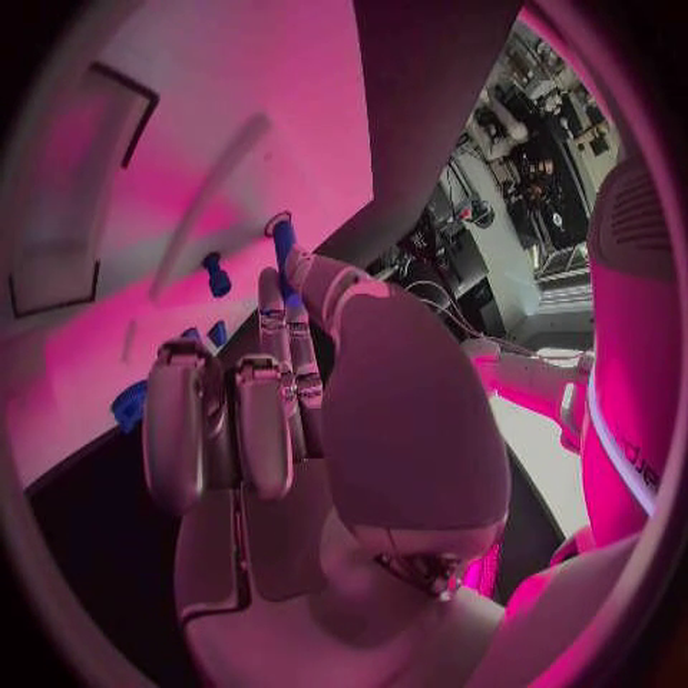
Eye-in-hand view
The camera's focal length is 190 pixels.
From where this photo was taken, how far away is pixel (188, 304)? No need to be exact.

12 cm

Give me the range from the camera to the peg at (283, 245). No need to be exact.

12 cm

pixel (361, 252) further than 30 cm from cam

yes

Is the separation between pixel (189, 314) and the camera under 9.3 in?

yes

